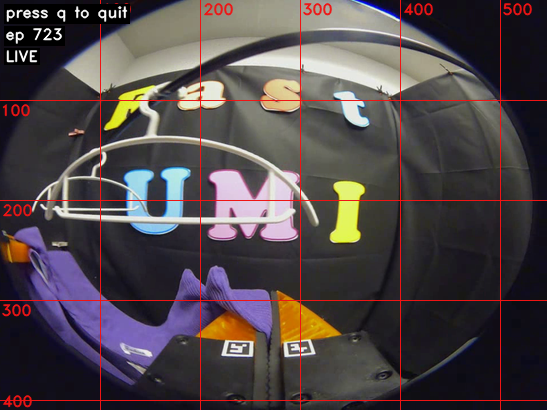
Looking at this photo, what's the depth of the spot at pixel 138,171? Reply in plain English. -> Maybe 59.8 centimeters.
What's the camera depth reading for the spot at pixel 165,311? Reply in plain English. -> Approximately 60.1 centimeters.
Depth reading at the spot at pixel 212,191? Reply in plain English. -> Close to 67.2 centimeters.
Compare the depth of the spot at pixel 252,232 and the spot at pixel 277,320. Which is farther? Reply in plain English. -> The spot at pixel 252,232 sits farther back.
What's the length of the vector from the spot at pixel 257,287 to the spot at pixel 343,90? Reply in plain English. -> About 124.5 centimeters apart.
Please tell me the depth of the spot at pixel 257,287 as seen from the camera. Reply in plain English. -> Close to 67.1 centimeters.
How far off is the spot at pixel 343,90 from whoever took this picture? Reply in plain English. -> Its depth is about 80.9 centimeters.
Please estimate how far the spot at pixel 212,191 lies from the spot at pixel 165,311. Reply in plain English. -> ~67.8 centimeters
